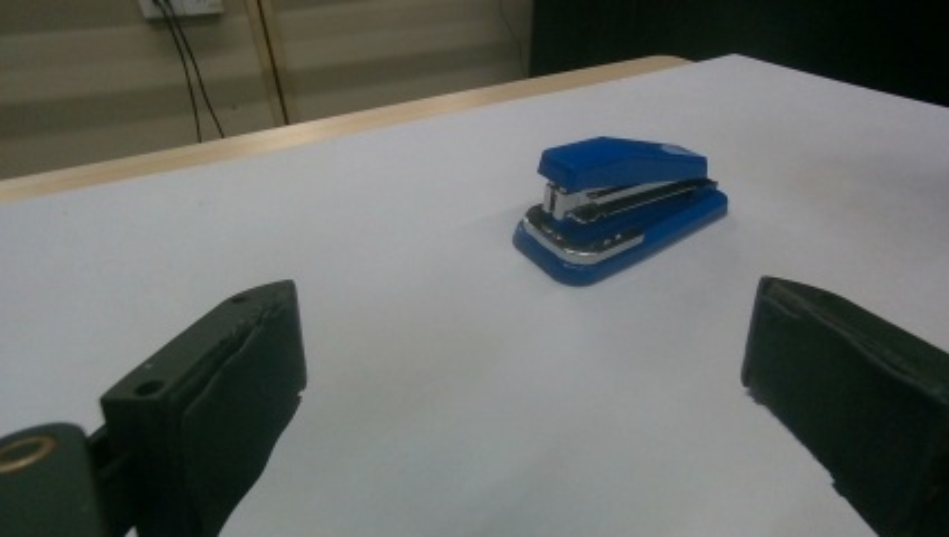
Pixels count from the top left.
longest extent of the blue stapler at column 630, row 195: 11.4 centimeters.
